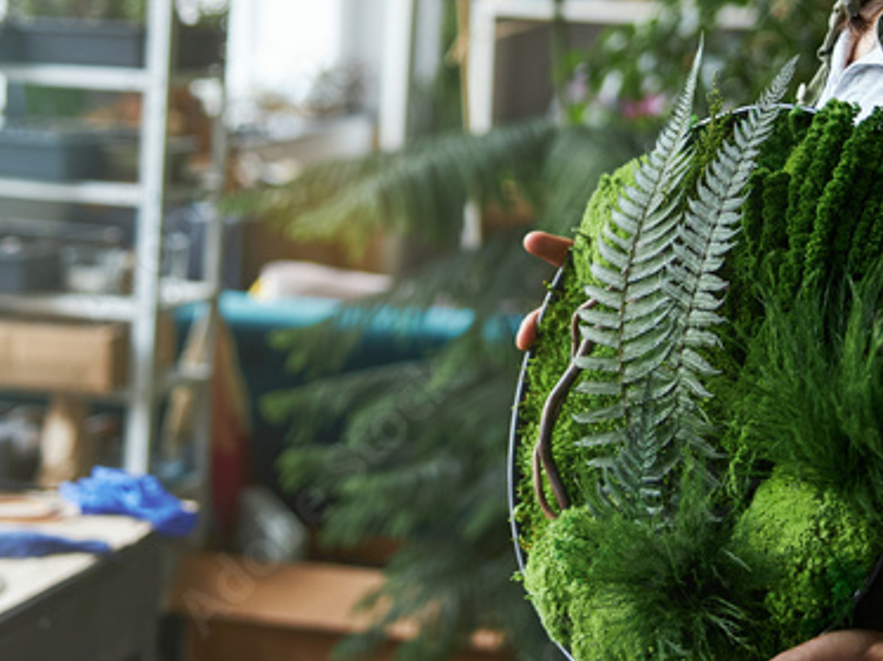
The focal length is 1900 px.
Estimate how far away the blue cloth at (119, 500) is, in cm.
220.1
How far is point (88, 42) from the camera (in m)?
3.797
